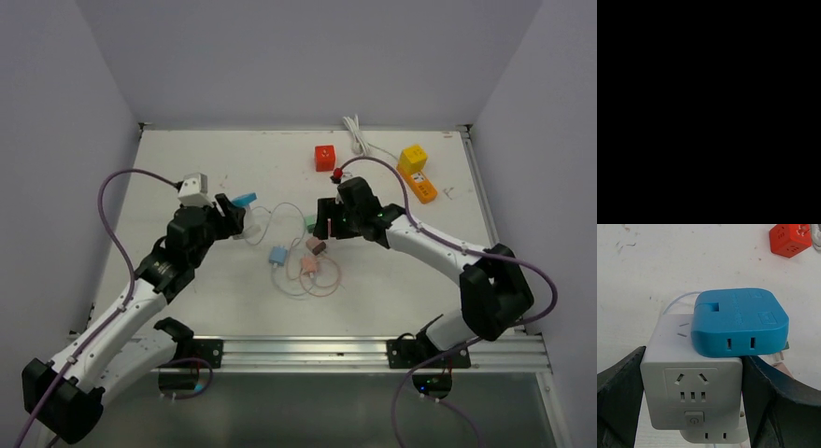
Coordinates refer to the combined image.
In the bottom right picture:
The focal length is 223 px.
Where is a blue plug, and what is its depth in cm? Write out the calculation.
Position in the image: (740, 320)
Edges: (691, 325), (789, 320)
Span in pixels = sqrt((789 - 691)^2 + (325 - 320)^2) = 98 px
Real span: about 5.4 cm
Depth = focal length * real span / span in pixels = 223 * 5.4 / 98 = 12.3 cm
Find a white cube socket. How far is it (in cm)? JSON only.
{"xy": [692, 388], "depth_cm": 12.7}
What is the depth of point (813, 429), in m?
0.05
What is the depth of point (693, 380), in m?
0.12
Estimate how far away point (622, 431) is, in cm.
9.9
